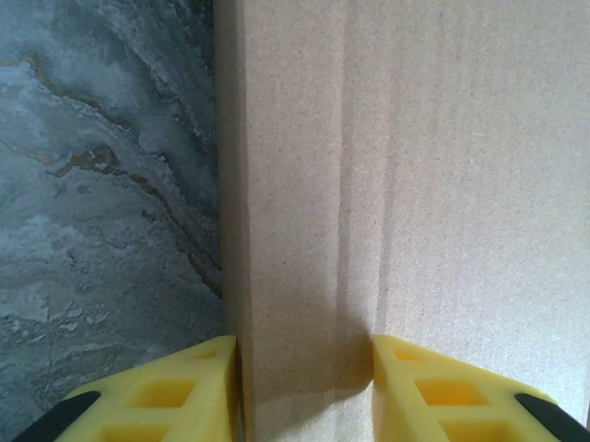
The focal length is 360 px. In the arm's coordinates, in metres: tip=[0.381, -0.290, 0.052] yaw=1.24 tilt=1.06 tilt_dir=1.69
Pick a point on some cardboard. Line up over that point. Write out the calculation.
Cardboard: at (404, 151)
Where the gripper would land: (304, 357)
Error right in the picture ≈ 0.012 m
Error up in the picture ≈ 0.052 m
Picture right, in the arm's axes = (cos(yaw), sin(yaw)) = (cos(1.24), sin(1.24)) = (0.325, 0.946)
Picture up, in the arm's axes = (-sin(yaw), cos(yaw)) = (-0.946, 0.325)
Move = error right × picture right + error up × picture up = 0.012 × (0.325, 0.946) + 0.052 × (-0.946, 0.325) = (-0.045, 0.028) m
New position = tip + move = (0.381, -0.290) + (-0.045, 0.028) = (0.336, -0.262) m
Distance to move = √((-0.045)² + 0.028²) = 0.053 m
Lined up to begin with (within 0.02 m)? 0.053 ≥ 0.02, so no
